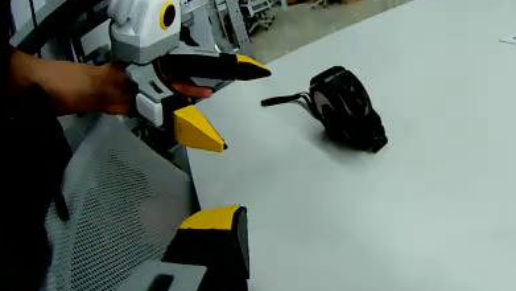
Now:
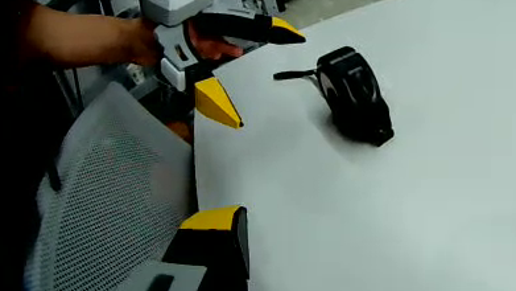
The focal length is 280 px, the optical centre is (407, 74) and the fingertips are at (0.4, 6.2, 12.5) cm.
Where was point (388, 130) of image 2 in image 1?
[383, 137]
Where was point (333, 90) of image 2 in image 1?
[328, 106]
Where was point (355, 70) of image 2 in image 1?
[349, 85]
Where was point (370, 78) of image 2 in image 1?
[362, 92]
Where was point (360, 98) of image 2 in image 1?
[355, 110]
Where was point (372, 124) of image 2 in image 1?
[368, 133]
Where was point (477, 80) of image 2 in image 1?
[455, 87]
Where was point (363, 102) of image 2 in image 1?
[358, 114]
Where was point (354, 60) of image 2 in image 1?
[346, 76]
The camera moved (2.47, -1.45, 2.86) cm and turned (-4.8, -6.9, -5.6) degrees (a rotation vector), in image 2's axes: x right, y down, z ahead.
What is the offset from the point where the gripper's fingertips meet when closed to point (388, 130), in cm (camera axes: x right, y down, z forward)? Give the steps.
In image 1: (383, 137)
Lens distortion: small
Corrected for the turn = (383, 137) rotated by (4.8, 6.9, 5.6) degrees = (412, 112)
Parallax in x = 412 - 388 = 24 px
Pixels from centre = 412 - 407 = 5 px
Depth = (focal length * move right - pixels from centre * move ahead) / parallax = (280 * 2.47 - 5 * 2.86) / 24 = (691.6 - 14.3) / 24 = 677.3 / 24 = 28.2 cm
Right of the camera = (x - centre x) * depth / focal length = (388 - 407) * 28.2 / 280 = -1.9 cm
Down from the camera = (y - centre y) * depth / focal length = (130 - 74) * 28.2 / 280 = 5.6 cm
Offset = (right, down, depth) - fingertips = (-1.9, 5.6, 28.2) - (0.4, 6.2, 12.5) = (-2.3, -0.6, 15.7) cm
Between the fingers? no
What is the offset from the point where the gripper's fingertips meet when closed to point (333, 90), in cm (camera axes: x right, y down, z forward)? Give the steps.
In image 1: (328, 106)
Lens distortion: small
Corrected for the turn = (328, 106) rotated by (4.8, 6.9, 5.6) degrees = (362, 76)
Parallax in x = 362 - 333 = 29 px
Pixels from centre = 362 - 407 = -45 px
Depth = (focal length * move right - pixels from centre * move ahead) / parallax = (280 * 2.47 - (-45) * 2.86) / 29 = (691.6 - (-128.7)) / 29 = 820.3 / 29 = 28.3 cm
Right of the camera ≈ -7.7 cm
Down from the camera ≈ 1.6 cm
Offset = (right, down, depth) - fingertips = (-7.7, 1.6, 28.3) - (0.4, 6.2, 12.5) = (-8.1, -4.6, 15.8) cm
Between the fingers? no
